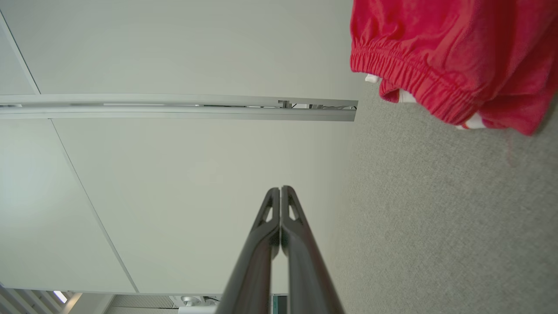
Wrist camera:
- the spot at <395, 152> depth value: 24.1 cm
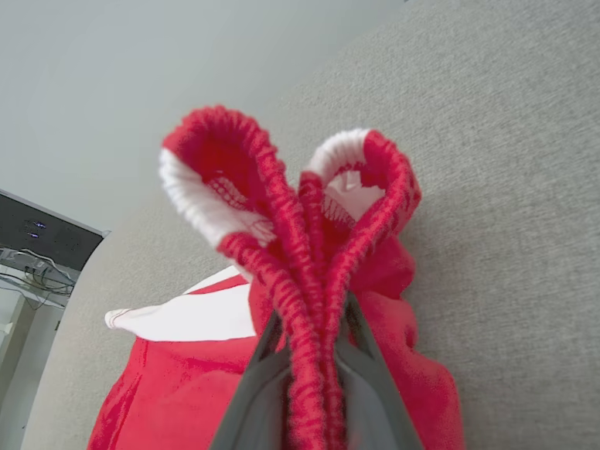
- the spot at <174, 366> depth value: 24.4 cm
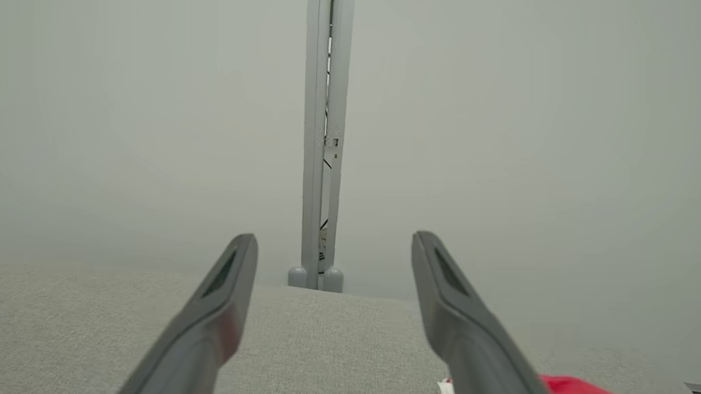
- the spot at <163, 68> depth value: 66.0 cm
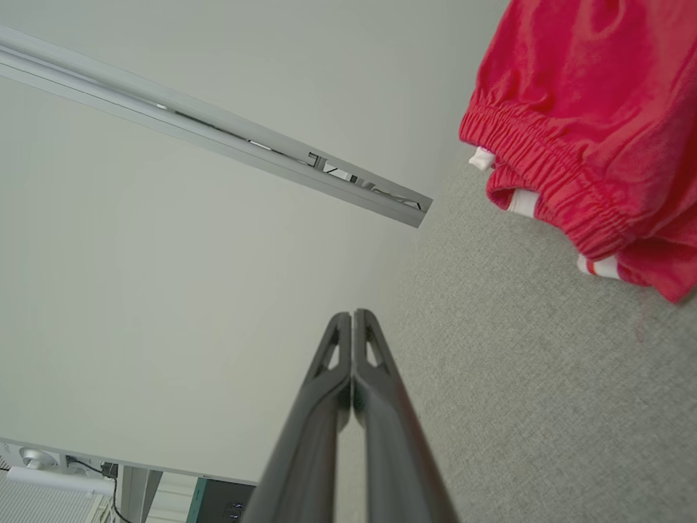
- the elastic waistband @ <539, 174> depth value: 15.2 cm
